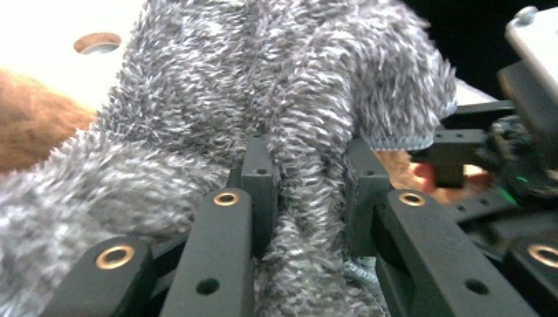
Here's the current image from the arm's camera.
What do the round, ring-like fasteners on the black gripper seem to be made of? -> brass-coloured metal
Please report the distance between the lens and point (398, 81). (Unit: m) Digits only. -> 0.094
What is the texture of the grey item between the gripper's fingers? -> It is fluffy, with short tufted fibres.
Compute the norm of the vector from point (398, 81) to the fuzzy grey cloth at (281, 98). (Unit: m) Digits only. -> 0.037
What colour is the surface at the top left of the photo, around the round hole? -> white or cream
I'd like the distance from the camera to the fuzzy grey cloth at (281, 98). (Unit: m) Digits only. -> 0.093
